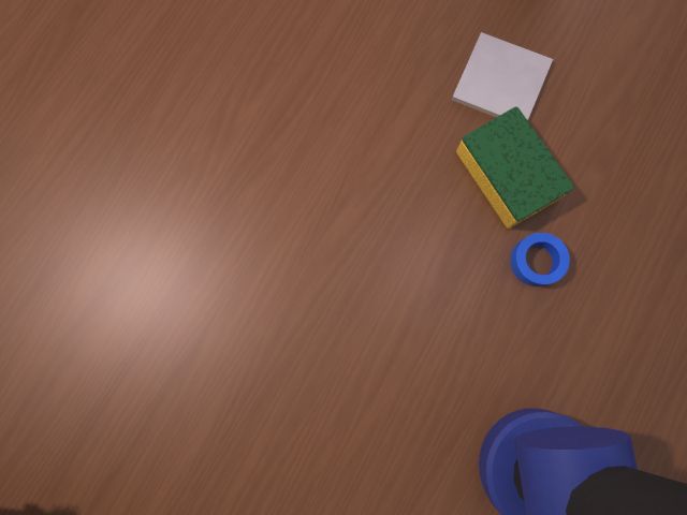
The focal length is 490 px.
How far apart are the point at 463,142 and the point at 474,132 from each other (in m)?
0.01

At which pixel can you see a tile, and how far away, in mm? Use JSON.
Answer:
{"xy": [501, 77], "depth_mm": 508}

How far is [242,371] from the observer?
1.550 ft

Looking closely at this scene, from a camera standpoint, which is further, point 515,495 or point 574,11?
point 574,11

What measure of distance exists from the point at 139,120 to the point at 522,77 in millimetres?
405

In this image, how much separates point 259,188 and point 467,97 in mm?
235

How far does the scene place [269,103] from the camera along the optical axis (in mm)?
520

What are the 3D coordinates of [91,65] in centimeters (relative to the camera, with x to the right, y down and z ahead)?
(-27.5, -20.9, 53.5)

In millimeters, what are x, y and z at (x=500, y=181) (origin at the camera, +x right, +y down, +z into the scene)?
(148, -71, 459)

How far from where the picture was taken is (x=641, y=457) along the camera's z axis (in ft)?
1.47

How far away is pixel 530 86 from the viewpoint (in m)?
0.51

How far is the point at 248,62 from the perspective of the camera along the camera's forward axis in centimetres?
52.9

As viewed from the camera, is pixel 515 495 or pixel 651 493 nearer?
pixel 651 493

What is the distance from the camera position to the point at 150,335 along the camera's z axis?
1.580ft

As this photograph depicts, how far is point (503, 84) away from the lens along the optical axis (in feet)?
1.66

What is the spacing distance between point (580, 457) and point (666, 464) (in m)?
0.19

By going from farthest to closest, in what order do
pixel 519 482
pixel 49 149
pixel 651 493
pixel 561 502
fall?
pixel 49 149
pixel 519 482
pixel 561 502
pixel 651 493

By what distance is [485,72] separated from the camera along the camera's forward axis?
510mm

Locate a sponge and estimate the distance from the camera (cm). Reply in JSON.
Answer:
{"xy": [513, 167], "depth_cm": 46.1}
